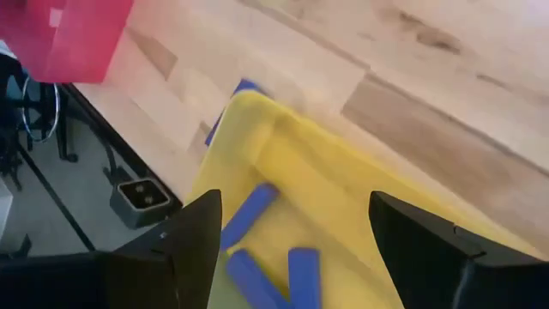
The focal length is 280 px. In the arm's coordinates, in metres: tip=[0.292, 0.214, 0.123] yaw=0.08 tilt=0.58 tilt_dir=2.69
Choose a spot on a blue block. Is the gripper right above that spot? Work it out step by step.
Blue block: pixel (263, 194)
Where the gripper would land: (372, 166)
Error right in the picture ≈ -0.091 m
Error up in the picture ≈ -0.029 m
Picture right, in the arm's axes = (cos(yaw), sin(yaw)) = (cos(0.08), sin(0.08)) = (0.997, 0.080)
Picture up, in the arm's axes = (-sin(yaw), cos(yaw)) = (-0.080, 0.997)
Move = error right × picture right + error up × picture up = -0.091 × (0.997, 0.080) + (-0.029) × (-0.080, 0.997) = (-0.088, -0.036) m
Target = tip + move = (0.292, 0.214) + (-0.088, -0.036) = (0.204, 0.178) m
Length of the move = √((-0.088)² + (-0.036)²) = 0.095 m
Lined up (within 0.02 m)? 0.095 ≥ 0.02, so no
